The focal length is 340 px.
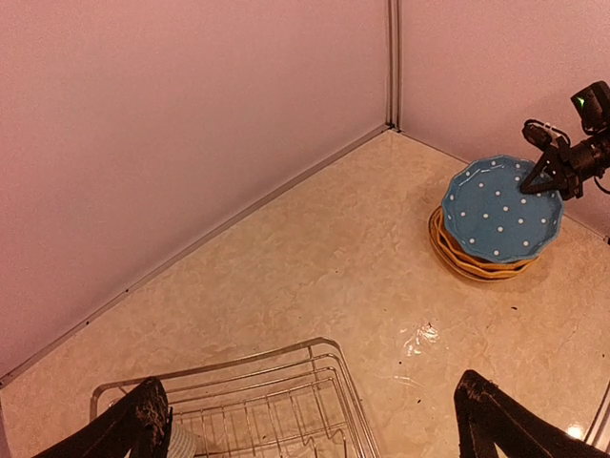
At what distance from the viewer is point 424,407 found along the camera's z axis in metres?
0.373

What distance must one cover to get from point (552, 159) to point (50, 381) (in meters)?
0.913

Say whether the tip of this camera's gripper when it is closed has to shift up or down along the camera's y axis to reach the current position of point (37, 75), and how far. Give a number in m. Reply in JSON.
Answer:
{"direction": "up", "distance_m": 0.258}

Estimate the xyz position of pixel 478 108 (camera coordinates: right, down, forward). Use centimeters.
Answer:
(40.0, -28.1, 67.6)

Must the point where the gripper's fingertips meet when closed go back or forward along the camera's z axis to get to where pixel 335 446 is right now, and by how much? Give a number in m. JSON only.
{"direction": "forward", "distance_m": 0.261}

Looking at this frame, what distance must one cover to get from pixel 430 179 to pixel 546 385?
0.469 meters

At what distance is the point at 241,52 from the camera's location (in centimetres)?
51.6

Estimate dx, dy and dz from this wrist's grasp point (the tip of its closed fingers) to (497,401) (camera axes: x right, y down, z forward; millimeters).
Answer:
(49, -6, -24)

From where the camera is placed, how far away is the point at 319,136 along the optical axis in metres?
0.747

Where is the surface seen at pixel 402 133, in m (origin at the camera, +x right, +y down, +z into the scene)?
(0.273, -0.273, 0.903)

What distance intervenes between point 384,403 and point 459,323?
163mm

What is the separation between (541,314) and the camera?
0.430m

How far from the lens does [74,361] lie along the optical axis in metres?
0.464

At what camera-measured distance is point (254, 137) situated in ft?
2.068

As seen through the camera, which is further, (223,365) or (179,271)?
(179,271)

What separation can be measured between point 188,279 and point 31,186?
31.2 centimetres

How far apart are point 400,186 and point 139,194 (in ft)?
1.657

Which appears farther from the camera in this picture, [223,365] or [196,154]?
[196,154]

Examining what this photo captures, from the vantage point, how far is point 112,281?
558 millimetres

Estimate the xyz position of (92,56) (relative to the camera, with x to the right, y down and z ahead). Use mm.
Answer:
(-297, -241, 361)

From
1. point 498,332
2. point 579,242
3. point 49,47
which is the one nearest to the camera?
point 49,47

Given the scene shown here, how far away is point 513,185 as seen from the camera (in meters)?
0.473

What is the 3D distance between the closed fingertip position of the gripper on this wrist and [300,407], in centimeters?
35.2

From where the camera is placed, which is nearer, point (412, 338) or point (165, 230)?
point (412, 338)

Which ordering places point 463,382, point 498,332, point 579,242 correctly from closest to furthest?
point 463,382
point 498,332
point 579,242

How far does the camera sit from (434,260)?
0.537 metres

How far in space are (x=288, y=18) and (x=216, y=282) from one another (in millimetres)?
493
